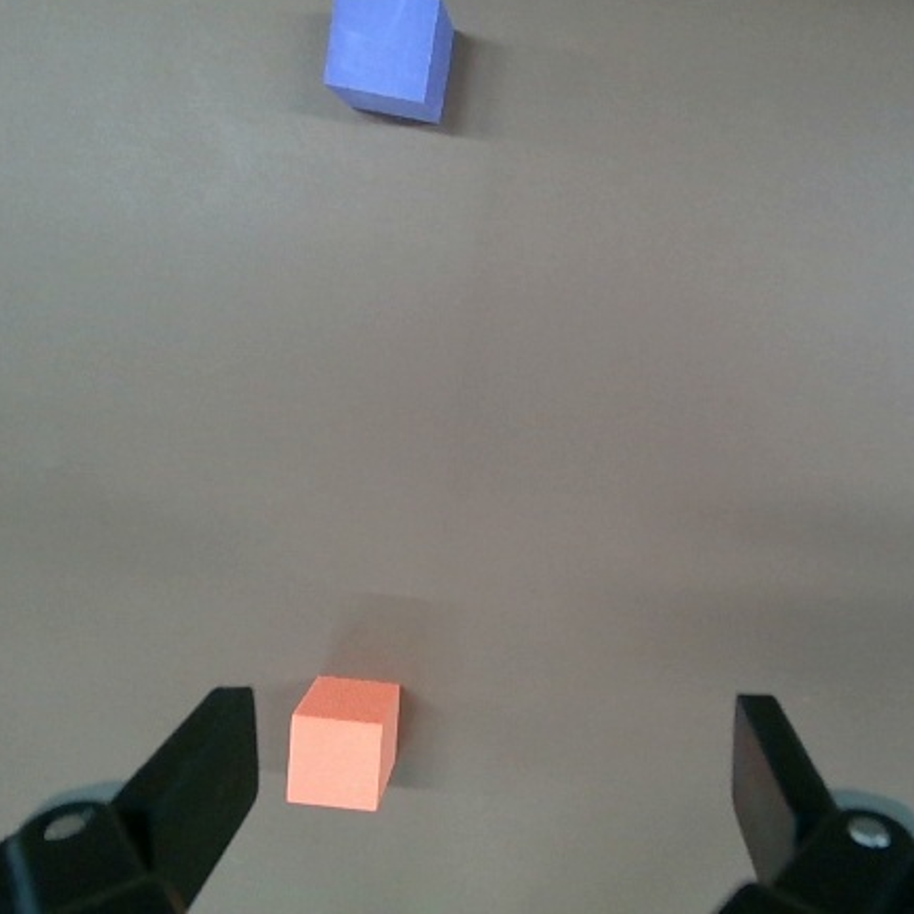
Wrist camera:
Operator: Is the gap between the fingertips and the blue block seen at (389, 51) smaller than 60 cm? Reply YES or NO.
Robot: YES
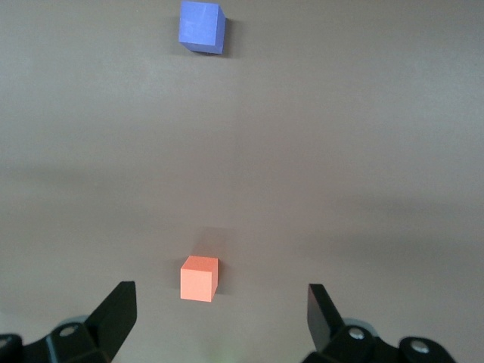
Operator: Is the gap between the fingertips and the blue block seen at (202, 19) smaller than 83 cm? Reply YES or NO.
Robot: YES
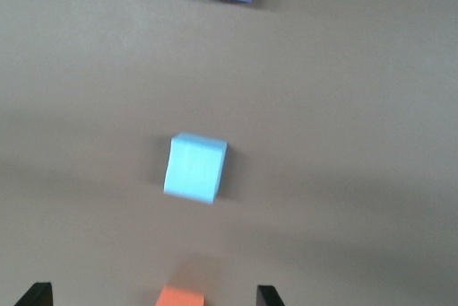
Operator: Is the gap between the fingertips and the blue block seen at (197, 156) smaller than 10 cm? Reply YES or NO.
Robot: NO
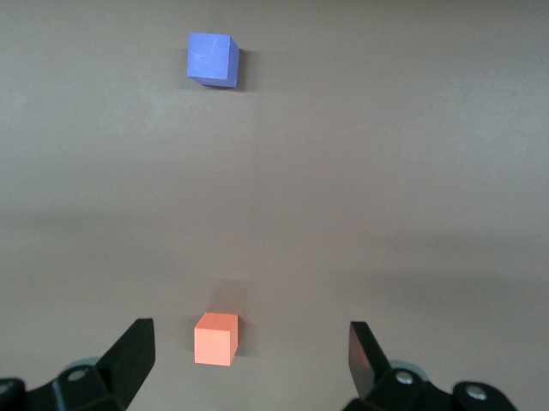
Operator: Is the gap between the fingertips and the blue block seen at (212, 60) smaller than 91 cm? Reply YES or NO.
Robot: YES
